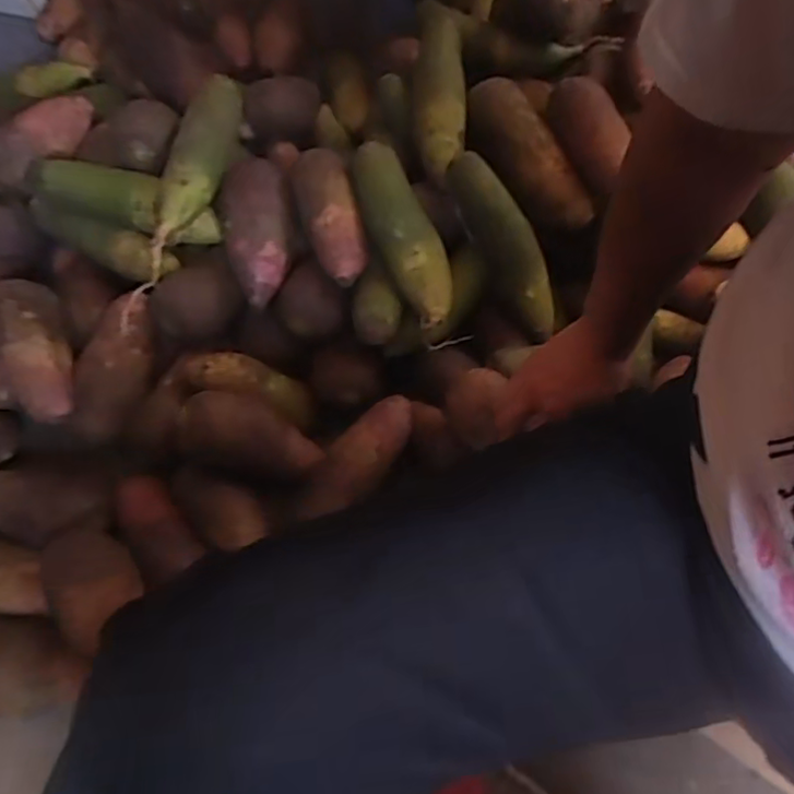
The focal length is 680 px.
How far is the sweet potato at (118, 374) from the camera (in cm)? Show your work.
Opposite edges: (148, 297), (73, 430)
Actual span ≈ 16.3 cm
Span in pixels = √((148 − 73)² + (430 − 297)²) = 153 px
Distance = focal length × actual span / span in pixels = 680 × 16.3 / 153 = 72.4 cm
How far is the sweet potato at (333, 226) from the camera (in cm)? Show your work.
Opposite edges: (310, 149), (350, 286)
Actual span ≈ 15.0 cm
Span in pixels = √((350 − 310)² + (286 − 149)²) = 143 px
Distance = focal length × actual span / span in pixels = 680 × 15.0 / 143 = 71.3 cm
